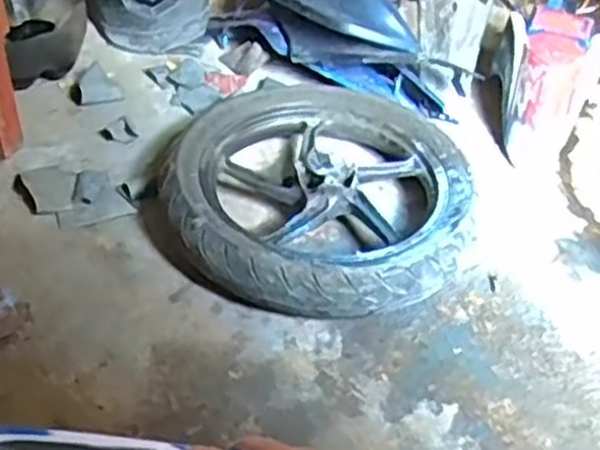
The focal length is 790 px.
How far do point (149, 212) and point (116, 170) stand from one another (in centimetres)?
11.4

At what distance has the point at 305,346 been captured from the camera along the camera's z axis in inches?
41.00

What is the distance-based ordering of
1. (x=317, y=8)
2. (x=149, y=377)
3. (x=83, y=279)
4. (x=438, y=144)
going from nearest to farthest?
1. (x=149, y=377)
2. (x=83, y=279)
3. (x=438, y=144)
4. (x=317, y=8)

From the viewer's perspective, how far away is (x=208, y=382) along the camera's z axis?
983mm

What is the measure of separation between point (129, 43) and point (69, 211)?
21.15 inches

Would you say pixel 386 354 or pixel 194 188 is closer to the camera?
pixel 386 354

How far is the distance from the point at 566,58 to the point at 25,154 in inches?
37.63

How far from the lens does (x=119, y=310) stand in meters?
1.06

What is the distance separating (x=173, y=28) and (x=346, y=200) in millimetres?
640

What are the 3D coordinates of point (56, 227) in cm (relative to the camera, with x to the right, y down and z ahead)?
(-36.3, 0.4, 117.9)

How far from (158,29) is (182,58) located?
0.347 feet

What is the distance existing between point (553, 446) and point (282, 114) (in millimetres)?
695

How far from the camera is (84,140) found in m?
1.35

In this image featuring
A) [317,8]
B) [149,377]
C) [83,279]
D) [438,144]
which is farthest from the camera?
[317,8]

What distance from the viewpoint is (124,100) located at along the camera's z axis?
1435mm

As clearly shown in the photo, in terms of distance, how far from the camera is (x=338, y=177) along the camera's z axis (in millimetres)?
1181

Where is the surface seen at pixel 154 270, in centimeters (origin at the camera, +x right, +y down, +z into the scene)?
(-20.7, 6.4, 112.6)

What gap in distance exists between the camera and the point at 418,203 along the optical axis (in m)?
1.28

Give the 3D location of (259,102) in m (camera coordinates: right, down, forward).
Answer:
(-0.067, -0.205, 1.323)

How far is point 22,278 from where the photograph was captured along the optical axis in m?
1.10

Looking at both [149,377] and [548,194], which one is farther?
[548,194]

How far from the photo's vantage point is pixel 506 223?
1.26 metres

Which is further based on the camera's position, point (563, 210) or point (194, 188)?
point (563, 210)
